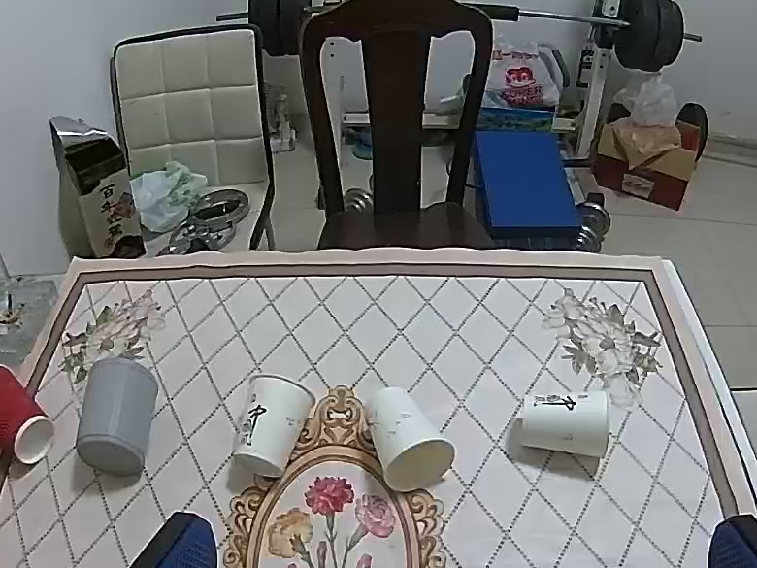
After rotating the image 360 degrees, does the grey cup at (x=123, y=391) appear to the left of the white cup at (x=414, y=452)?
[A] yes
[B] no
-> A
Would choosing the white cup at (x=414, y=452) be an error if the request was for whichever of the white cup at (x=414, y=452) and the cream paper cup at (x=554, y=422) is further right in the image?
[A] no
[B] yes
-> B
To centre the cream paper cup at (x=554, y=422) in the shot, which way should the camera pan, left or right?
[A] right
[B] left
-> A
